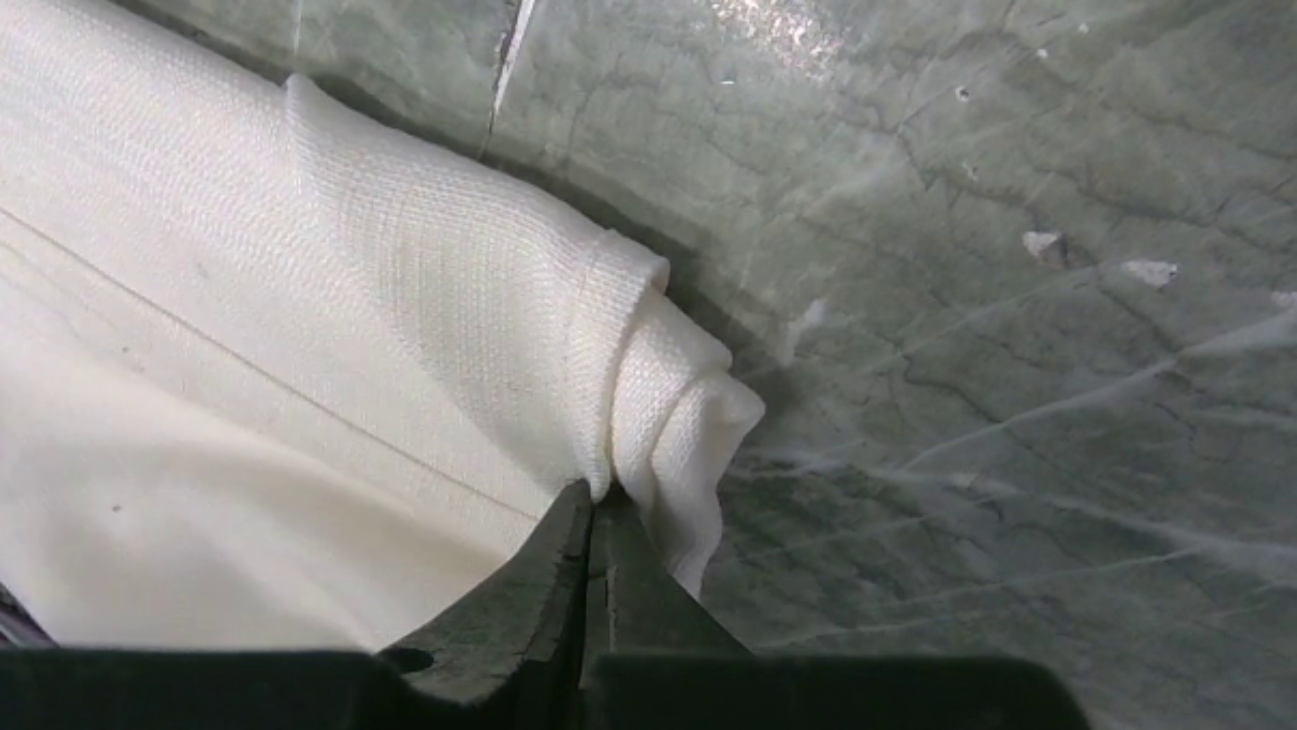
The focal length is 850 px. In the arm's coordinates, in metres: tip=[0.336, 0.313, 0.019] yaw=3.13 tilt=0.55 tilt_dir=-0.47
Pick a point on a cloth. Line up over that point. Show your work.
Cloth: at (273, 363)
Where the gripper would land: (614, 486)
Error right in the picture ~ -0.070 m
Error up in the picture ~ 0.011 m
Picture right, in the arm's axes = (cos(yaw), sin(yaw)) = (cos(3.13), sin(3.13)) = (-1.000, 0.012)
Picture up, in the arm's axes = (-sin(yaw), cos(yaw)) = (-0.012, -1.000)
Move = error right * picture right + error up * picture up = -0.070 * (-1.000, 0.012) + 0.011 * (-0.012, -1.000) = (0.070, -0.012) m
Target = tip + move = (0.336, 0.313) + (0.070, -0.012) = (0.406, 0.301) m
Distance to move = sqrt(0.070**2 + (-0.012)**2) = 0.071 m
Lined up to begin with (within 0.02 m)? 0.071 >= 0.02, so no
